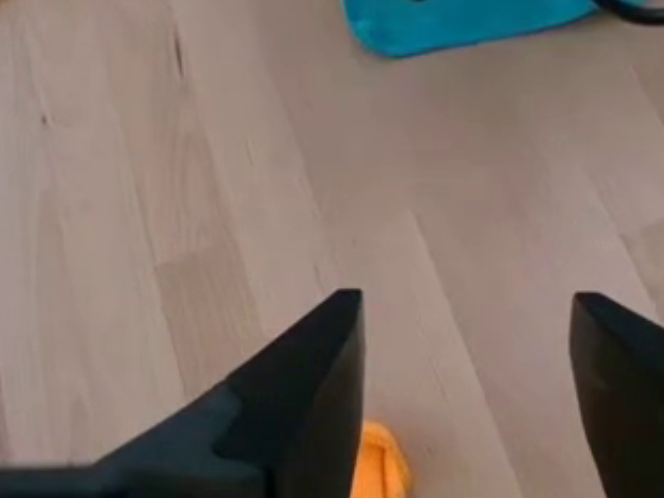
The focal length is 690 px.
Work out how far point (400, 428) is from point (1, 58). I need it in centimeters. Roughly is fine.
The vector from point (400, 428) to point (1, 58) has a length of 34 centimeters.
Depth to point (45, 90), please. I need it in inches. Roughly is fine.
Seen from the camera, point (45, 90) lies at a depth of 17 inches.
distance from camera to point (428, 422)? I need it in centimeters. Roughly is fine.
Looking through the camera, point (428, 422) is about 34 centimeters away.
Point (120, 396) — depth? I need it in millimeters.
Point (120, 396) has a depth from the camera of 374 millimeters.
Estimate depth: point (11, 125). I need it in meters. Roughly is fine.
Point (11, 125) appears at a camera distance of 0.44 meters.
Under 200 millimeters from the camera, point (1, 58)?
no
